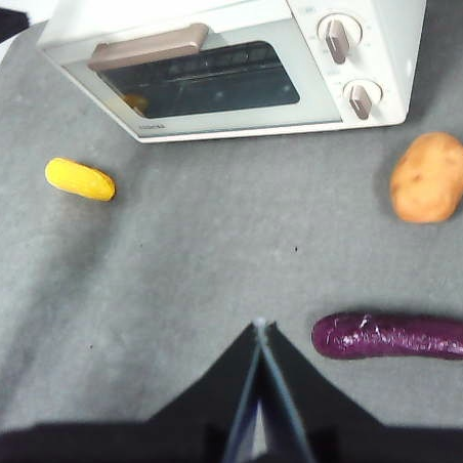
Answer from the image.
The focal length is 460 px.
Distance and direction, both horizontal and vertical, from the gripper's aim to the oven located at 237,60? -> left: 2.6 centimeters, up: 7.6 centimeters
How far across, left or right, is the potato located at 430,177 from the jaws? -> right: 14.6 centimeters
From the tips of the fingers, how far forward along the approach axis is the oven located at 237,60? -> approx. 36.3 centimeters
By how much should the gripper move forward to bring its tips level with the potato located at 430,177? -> approx. 28.4 centimeters
